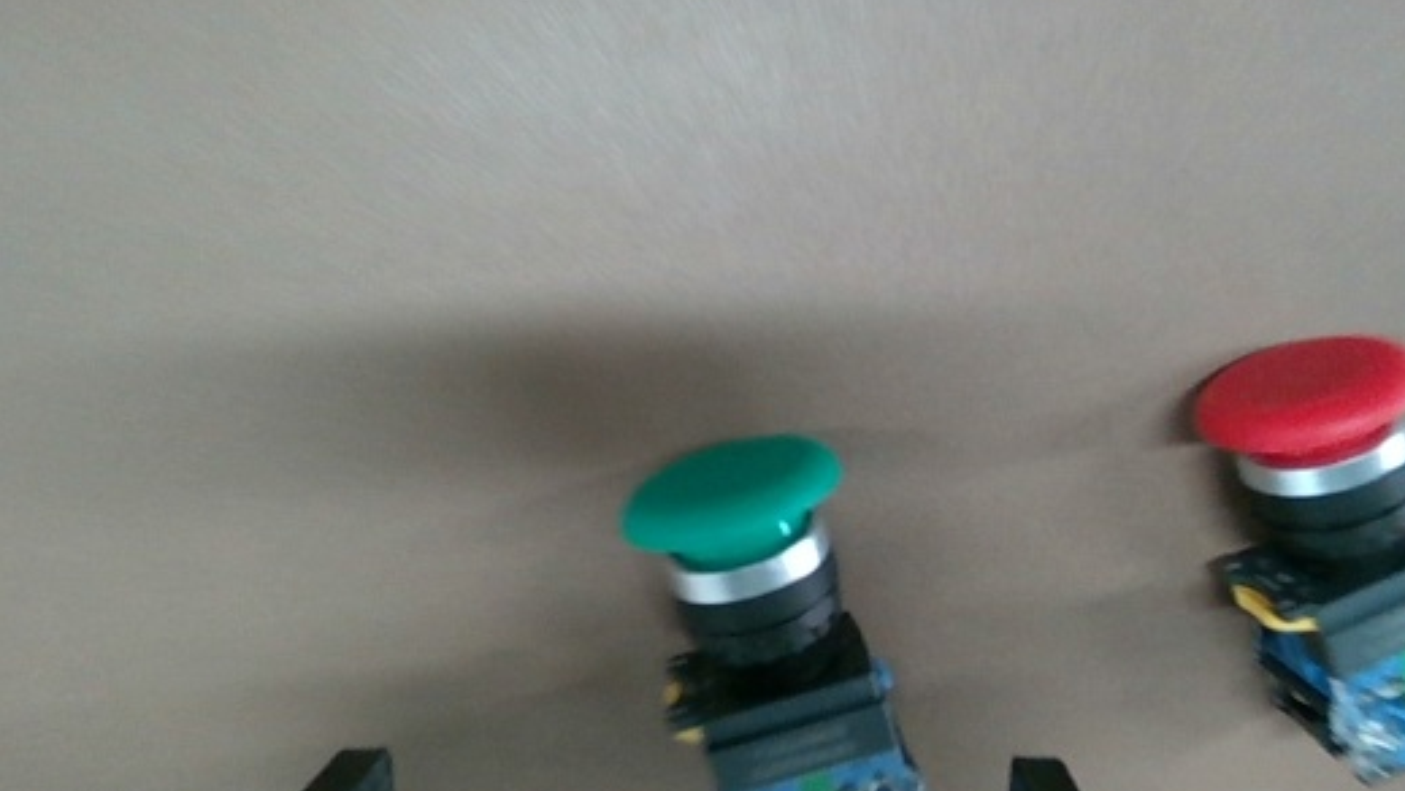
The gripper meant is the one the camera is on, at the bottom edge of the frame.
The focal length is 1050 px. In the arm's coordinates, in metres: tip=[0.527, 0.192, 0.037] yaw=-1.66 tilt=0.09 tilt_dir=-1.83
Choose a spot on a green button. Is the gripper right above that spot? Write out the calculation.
Green button: at (770, 656)
Spot straight below the gripper: (708, 733)
Gap right in the image ≈ 0.011 m
Gap up in the image ≈ 0.013 m
Image right, in the arm's axes = (cos(yaw), sin(yaw)) = (cos(-1.66), sin(-1.66)) = (-0.089, -0.996)
Image up, in the arm's axes = (-sin(yaw), cos(yaw)) = (0.996, -0.089)
Move = gap right × image right + gap up × image up = 0.011 × (-0.089, -0.996) + 0.013 × (0.996, -0.089) = (0.012, -0.012) m
Goal = tip + move = (0.527, 0.192) + (0.012, -0.012) = (0.539, 0.180) m
Distance to move = √(0.012² + (-0.012)²) = 0.017 m
Lined up (within 0.02 m)? 0.017 < 0.02, so yes
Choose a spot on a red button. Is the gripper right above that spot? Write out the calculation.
Red button: at (1341, 551)
Spot straight below the gripper: (708, 733)
Gap right in the image ≈ 0.116 m
Gap up in the image ≈ 0.026 m
Image right, in the arm's axes = (cos(yaw), sin(yaw)) = (cos(-1.66), sin(-1.66)) = (-0.089, -0.996)
Image up, in the arm's axes = (-sin(yaw), cos(yaw)) = (0.996, -0.089)
Move = gap right × image right + gap up × image up = 0.116 × (-0.089, -0.996) + 0.026 × (0.996, -0.089) = (0.016, -0.118) m
Goal = tip + move = (0.527, 0.192) + (0.016, -0.118) = (0.543, 0.074) m
Distance to move = √(0.016² + (-0.118)²) = 0.119 m
Lined up (within 0.02 m)? 0.119 ≥ 0.02, so no
